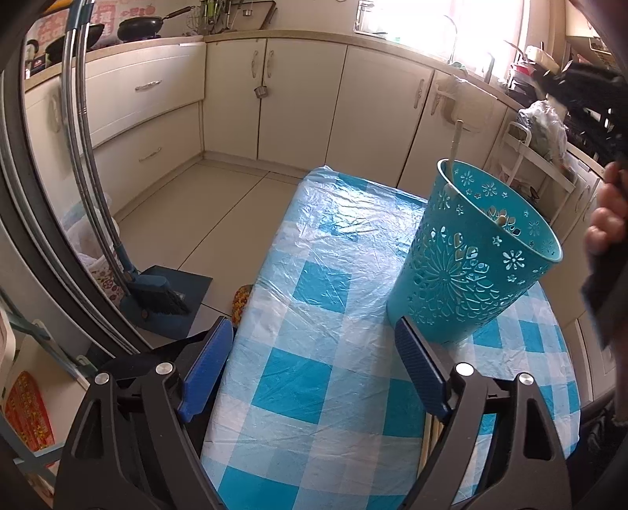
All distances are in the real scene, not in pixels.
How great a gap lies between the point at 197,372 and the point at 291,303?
0.165 m

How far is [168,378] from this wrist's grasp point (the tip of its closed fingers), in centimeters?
8.3

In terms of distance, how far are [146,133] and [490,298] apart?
120.0 centimetres

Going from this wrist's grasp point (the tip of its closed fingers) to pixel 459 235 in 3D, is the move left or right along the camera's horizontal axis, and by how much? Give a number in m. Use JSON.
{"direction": "right", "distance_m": 0.094}

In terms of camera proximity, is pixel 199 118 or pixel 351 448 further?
pixel 199 118

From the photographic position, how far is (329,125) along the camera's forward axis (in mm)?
986

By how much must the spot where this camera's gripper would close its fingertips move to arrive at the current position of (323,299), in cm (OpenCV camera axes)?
(1.2, 1.1, 11.5)

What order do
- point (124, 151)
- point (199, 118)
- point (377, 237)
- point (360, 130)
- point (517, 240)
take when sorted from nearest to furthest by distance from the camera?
1. point (517, 240)
2. point (377, 237)
3. point (124, 151)
4. point (360, 130)
5. point (199, 118)

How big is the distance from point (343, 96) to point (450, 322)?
3.344ft

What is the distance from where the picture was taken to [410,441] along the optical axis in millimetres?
148

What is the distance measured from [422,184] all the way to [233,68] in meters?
1.080

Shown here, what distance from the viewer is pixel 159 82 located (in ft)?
2.148

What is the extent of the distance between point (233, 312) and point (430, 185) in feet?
3.295

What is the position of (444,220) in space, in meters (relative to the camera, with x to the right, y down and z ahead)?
(0.089, -0.023, 0.144)

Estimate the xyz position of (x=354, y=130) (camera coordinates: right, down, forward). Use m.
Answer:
(0.187, -0.558, 0.970)

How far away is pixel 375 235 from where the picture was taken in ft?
1.081

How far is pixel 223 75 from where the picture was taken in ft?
2.928

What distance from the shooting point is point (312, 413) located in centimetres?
16.3

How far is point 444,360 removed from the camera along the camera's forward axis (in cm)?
7.6

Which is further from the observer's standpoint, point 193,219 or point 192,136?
point 192,136

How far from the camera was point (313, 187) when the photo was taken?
1.269 feet

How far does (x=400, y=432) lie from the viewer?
0.154m

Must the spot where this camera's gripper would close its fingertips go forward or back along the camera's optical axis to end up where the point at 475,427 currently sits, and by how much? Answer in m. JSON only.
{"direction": "back", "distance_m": 0.089}

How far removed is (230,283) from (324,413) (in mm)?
652

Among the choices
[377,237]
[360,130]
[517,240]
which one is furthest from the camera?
[360,130]

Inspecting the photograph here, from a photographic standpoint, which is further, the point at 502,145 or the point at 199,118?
the point at 199,118

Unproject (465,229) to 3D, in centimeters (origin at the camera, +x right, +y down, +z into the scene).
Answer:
(9.5, -1.6, 12.8)
